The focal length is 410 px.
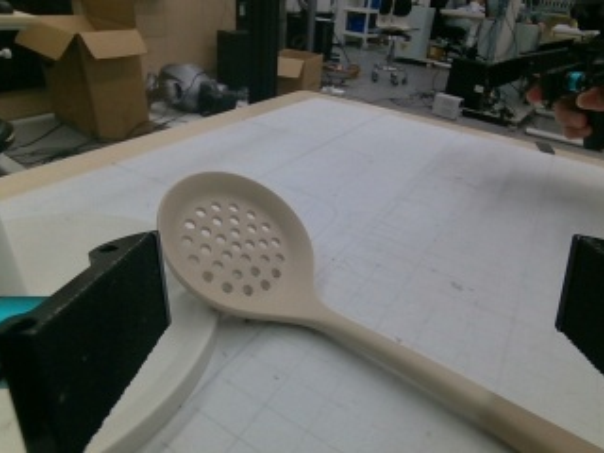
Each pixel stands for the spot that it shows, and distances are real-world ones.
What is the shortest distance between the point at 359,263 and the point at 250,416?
141 millimetres

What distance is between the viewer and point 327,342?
0.761 ft

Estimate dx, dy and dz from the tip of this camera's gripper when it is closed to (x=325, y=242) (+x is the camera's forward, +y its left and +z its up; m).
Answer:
(0.206, -0.004, -0.005)

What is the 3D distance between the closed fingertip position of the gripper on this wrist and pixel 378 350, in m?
0.125

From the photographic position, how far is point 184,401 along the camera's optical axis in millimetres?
195

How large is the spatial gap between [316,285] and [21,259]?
18.3 centimetres

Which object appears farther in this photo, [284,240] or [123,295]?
[284,240]

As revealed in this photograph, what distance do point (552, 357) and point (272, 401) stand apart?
164 millimetres

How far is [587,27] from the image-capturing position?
0.381m

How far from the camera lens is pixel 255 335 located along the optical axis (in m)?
0.233

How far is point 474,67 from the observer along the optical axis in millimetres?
3072

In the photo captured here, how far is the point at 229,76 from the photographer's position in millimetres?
3072

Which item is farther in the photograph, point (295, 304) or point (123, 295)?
point (295, 304)

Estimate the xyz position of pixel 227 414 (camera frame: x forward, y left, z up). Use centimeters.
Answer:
(19.0, 3.4, -8.7)

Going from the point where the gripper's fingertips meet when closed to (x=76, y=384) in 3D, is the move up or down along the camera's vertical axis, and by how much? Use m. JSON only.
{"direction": "down", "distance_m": 0.017}

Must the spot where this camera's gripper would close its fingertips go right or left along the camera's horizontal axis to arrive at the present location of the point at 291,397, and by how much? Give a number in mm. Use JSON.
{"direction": "left", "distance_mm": 20}

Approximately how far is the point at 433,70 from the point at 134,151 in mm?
4345

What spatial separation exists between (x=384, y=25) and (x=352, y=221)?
4.240 metres

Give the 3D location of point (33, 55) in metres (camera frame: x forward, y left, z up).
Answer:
(2.217, 1.418, 0.903)

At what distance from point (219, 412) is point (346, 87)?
11.802 feet

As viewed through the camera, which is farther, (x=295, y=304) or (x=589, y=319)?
(x=295, y=304)

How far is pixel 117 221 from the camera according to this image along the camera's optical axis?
0.304m

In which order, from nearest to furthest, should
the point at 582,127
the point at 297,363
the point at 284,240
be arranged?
the point at 297,363, the point at 284,240, the point at 582,127

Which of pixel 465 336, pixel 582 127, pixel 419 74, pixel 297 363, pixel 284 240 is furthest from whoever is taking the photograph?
pixel 419 74

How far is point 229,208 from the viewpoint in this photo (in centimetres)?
26.8

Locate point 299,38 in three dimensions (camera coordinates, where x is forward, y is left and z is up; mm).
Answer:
(3563, 22, 1636)

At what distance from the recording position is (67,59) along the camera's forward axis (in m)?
1.980
